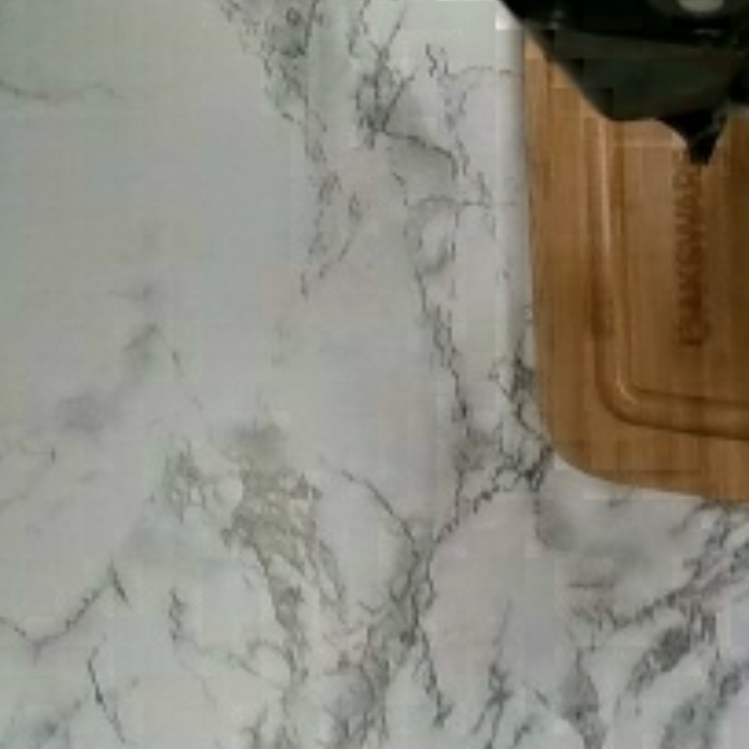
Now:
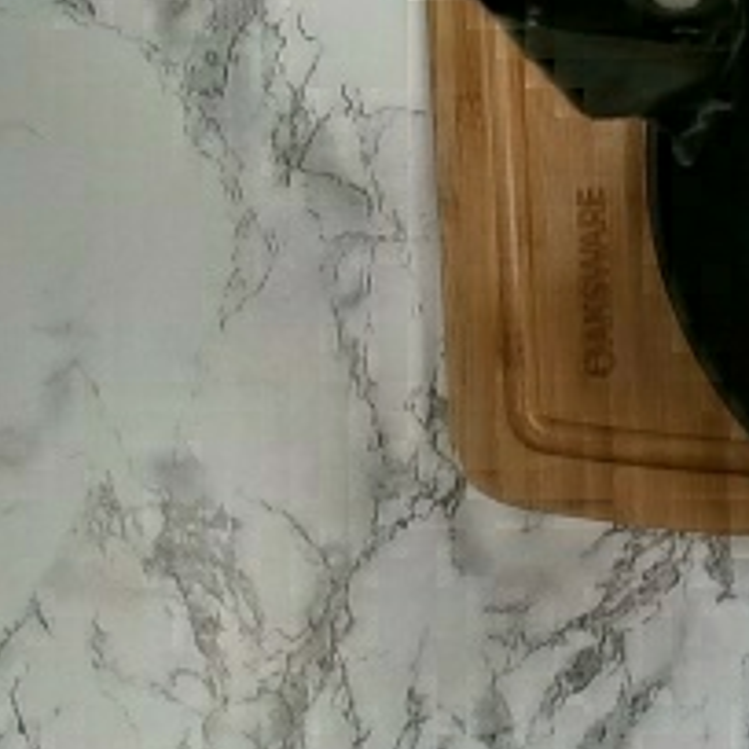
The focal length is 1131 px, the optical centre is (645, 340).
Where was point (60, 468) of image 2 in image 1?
[140, 435]
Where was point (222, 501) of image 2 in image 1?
[303, 470]
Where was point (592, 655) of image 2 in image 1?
[681, 634]
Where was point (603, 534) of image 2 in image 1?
[694, 510]
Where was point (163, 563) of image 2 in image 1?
[243, 533]
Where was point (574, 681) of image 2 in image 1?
[662, 660]
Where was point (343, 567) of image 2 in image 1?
[425, 539]
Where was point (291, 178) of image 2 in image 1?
[375, 141]
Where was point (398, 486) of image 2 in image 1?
[482, 457]
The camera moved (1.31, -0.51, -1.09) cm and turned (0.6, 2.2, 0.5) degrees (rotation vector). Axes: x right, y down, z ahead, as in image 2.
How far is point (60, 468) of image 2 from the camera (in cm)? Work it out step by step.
Same point in image 1: (140, 435)
Lens distortion: small
Without the rotation = (140, 435) rotated by (-0.6, -2.2, -0.5) degrees = (87, 453)
Shift in x = 87 − 60 = 27 px
Pixels from centre = 87 − 645 = -558 px
Depth = (focal length × move right − pixels from centre × move ahead) ÷ shift = (1131 × 1.31 − (-558) × (-1.09)) ÷ 27 = (1481.61 − 608.22) ÷ 27 = 873.39 ÷ 27 = 32.3 cm
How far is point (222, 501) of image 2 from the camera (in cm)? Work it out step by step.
Same point in image 1: (303, 470)
Lens distortion: small
Without the rotation = (303, 470) rotated by (-0.6, -2.2, -0.5) degrees = (256, 487)
Shift in x = 256 − 222 = 34 px
Pixels from centre = 256 − 645 = -389 px
Depth = (focal length × move right − pixels from centre × move ahead) ÷ shift = (1131 × 1.31 − (-389) × (-1.09)) ÷ 34 = (1481.61 − 424.01) ÷ 34 = 1057.6 ÷ 34 = 31.1 cm
